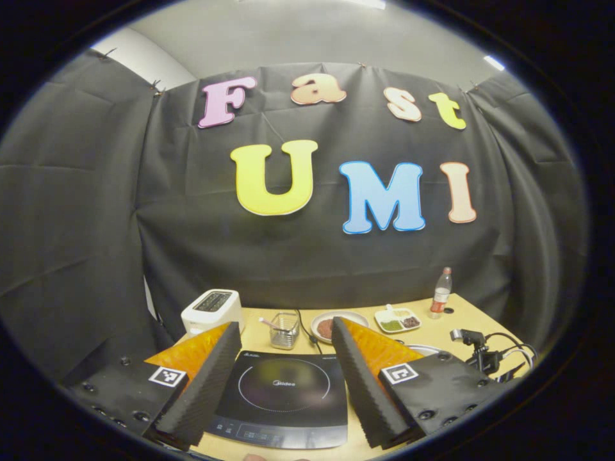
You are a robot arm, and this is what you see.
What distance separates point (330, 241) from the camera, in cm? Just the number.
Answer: 85.0
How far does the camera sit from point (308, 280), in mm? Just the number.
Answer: 871
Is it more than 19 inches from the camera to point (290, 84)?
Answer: Yes.
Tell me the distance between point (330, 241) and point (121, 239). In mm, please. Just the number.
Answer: 952
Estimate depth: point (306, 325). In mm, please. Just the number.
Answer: 751
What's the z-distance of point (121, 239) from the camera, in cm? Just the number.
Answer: 63.8
